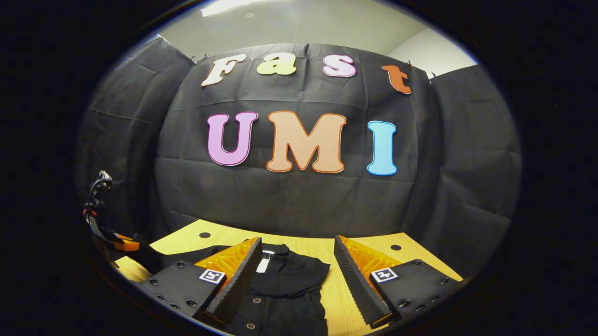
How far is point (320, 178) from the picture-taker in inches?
26.26

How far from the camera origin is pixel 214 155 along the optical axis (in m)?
0.665

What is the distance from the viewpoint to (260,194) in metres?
0.687

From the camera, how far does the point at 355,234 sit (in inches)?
27.54

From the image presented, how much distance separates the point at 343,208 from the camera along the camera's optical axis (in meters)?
0.683

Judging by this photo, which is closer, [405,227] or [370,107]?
[370,107]

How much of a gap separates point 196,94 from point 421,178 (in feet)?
4.566

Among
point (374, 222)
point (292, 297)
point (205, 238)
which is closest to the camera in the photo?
point (292, 297)

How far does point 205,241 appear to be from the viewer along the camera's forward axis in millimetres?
510

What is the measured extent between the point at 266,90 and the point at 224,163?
0.452 meters

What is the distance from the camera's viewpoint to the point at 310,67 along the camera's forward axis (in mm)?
599

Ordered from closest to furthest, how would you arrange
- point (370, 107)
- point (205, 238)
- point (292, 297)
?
point (292, 297), point (205, 238), point (370, 107)

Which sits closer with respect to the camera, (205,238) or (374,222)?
(205,238)

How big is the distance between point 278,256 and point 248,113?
0.698 m

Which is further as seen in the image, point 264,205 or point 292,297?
point 264,205

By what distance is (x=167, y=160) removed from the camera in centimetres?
66.5

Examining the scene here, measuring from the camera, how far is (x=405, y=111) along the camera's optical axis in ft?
1.947

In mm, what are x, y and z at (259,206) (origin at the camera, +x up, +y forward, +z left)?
(-126, 696, 172)

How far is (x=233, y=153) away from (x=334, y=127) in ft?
1.575

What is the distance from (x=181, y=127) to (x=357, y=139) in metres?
0.935

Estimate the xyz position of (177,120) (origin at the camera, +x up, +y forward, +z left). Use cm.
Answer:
(42.0, 63.1, 70.4)

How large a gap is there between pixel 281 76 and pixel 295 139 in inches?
16.34

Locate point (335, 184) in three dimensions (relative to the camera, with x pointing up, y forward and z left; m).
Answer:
(-0.009, 0.668, -0.174)
